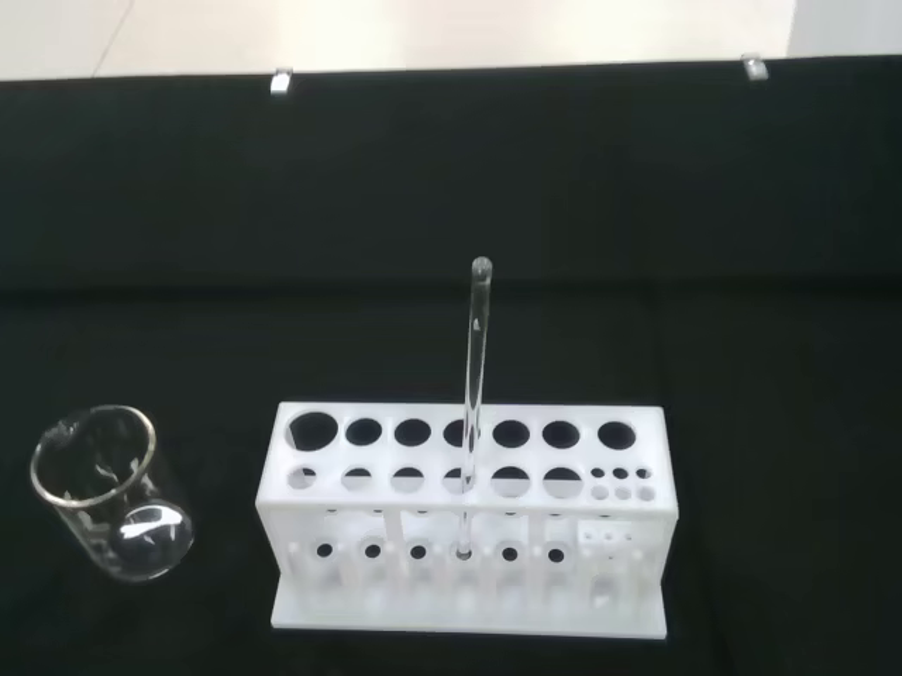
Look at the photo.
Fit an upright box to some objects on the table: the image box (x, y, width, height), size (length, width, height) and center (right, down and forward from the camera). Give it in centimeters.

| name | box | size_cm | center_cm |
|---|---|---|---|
| glass beaker | [31, 406, 162, 176] | [7.0, 6.5, 9.5] | [-19.9, 9.6, 52.1] |

